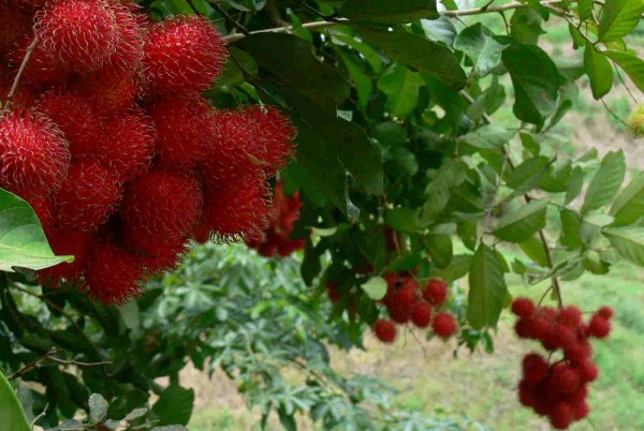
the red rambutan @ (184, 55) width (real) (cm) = 6
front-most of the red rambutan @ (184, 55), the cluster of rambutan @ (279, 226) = red rambutan
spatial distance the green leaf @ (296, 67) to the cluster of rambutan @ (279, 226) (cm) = 95
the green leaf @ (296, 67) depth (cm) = 109
